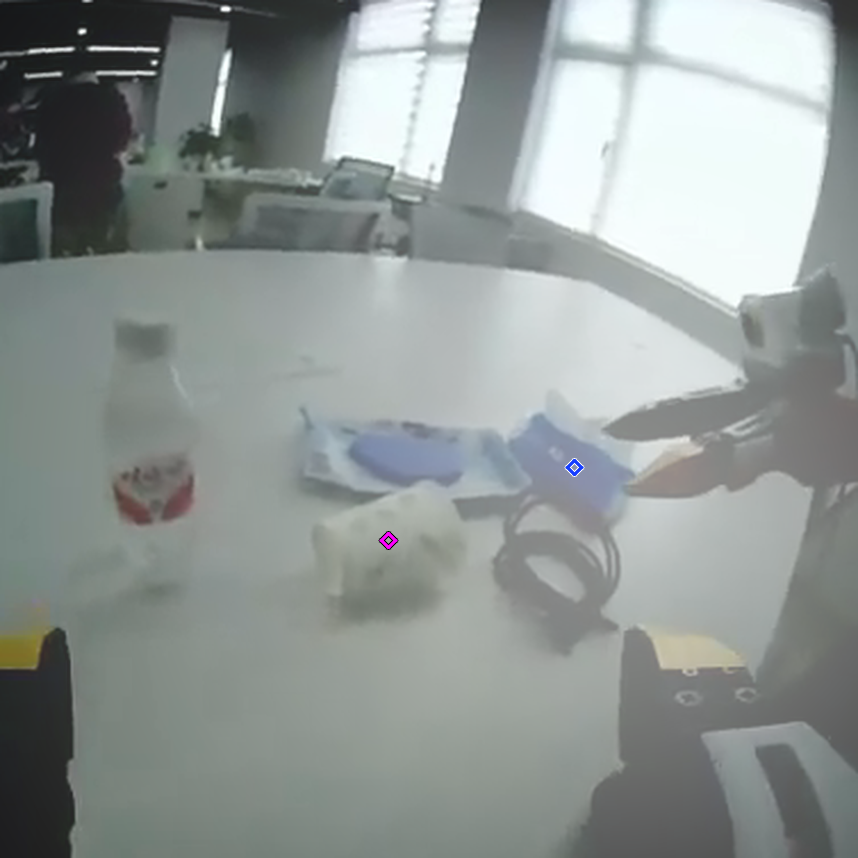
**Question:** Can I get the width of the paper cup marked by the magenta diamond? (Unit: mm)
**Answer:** 103 millimetres.

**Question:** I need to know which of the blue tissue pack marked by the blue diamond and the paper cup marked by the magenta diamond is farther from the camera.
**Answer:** The blue tissue pack.

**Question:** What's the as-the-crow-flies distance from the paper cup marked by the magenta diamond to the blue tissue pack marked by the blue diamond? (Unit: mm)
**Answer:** 258 millimetres.

